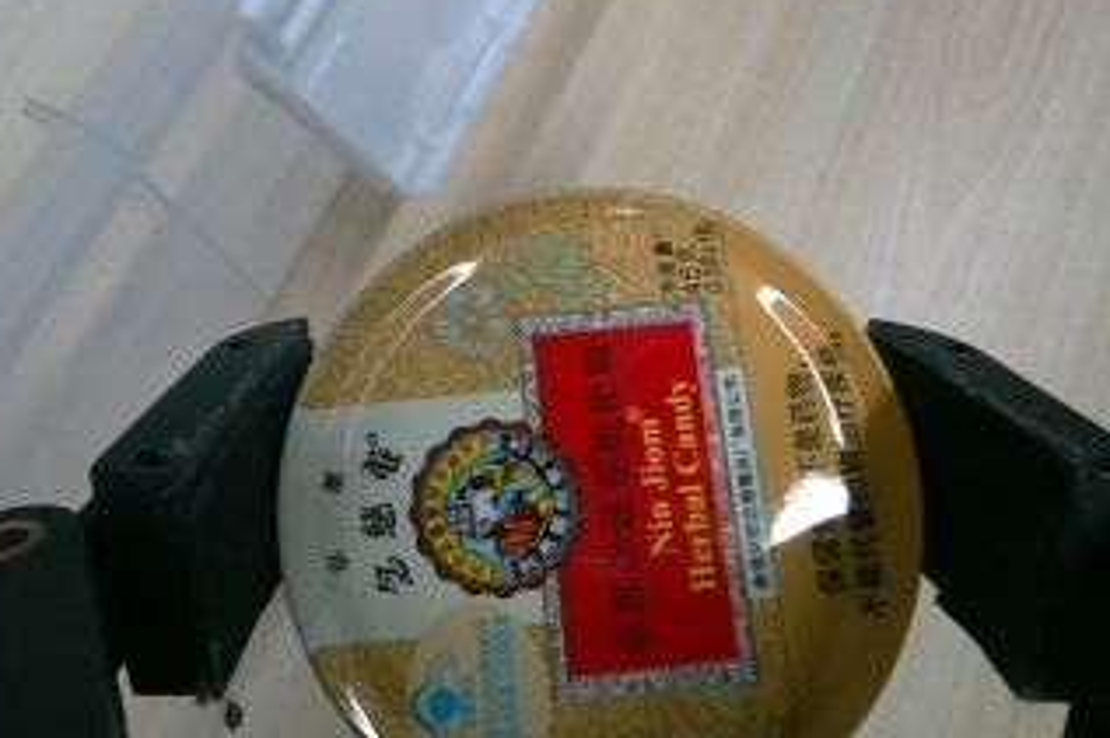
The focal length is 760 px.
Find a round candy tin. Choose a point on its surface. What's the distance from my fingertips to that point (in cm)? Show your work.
Where the fingertips would meet: at (583, 369), depth ≈ 11.4 cm
Round candy tin: at (604, 491), depth ≈ 7.7 cm
Forward = object depth − fingertip depth = 7.7 − 11.4 = -3.7 cm
Right of the fingertips ≈ -0.1 cm
Down from the fingertips ≈ 1.0 cm
Total distance = √(forward² + right² + down²) = √((-3.7)² + (-0.1)² + 1.0²) = 3.8 cm
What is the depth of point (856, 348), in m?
0.08
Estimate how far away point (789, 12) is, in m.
0.24
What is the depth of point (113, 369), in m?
0.21
